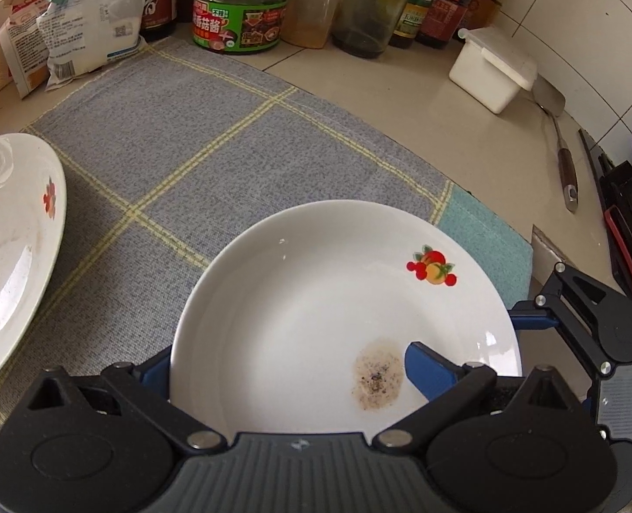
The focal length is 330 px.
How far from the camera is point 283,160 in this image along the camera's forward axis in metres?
0.218

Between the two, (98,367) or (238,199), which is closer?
(98,367)

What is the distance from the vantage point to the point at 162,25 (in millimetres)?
255

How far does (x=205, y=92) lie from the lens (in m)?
0.233

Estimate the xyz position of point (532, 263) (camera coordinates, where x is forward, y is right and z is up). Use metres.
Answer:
(0.251, 0.200, -0.005)

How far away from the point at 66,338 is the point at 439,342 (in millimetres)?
210

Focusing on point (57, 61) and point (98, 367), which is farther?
point (57, 61)

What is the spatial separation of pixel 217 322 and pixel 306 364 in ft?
0.161

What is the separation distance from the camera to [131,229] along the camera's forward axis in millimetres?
167

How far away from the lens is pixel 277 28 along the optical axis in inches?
10.84

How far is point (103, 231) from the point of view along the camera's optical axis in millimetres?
162

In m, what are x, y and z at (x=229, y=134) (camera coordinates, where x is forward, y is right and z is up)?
(0.219, -0.062, 0.089)

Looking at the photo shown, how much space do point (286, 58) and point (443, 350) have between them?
304mm

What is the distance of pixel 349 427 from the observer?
5.72 inches

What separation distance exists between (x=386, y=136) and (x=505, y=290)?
161 mm

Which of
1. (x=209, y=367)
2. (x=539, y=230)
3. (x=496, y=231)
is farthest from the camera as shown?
(x=539, y=230)

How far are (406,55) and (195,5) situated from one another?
0.916ft

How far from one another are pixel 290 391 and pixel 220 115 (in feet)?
0.660

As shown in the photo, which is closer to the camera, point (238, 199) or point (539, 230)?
point (238, 199)

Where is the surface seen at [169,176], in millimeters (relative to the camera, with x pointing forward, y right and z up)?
(190, -94, 53)

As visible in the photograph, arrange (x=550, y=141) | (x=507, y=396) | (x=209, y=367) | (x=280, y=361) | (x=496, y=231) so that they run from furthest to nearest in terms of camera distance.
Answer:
(x=550, y=141)
(x=496, y=231)
(x=280, y=361)
(x=209, y=367)
(x=507, y=396)

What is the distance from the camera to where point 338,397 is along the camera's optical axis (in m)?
0.151

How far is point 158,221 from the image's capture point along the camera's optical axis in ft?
0.568
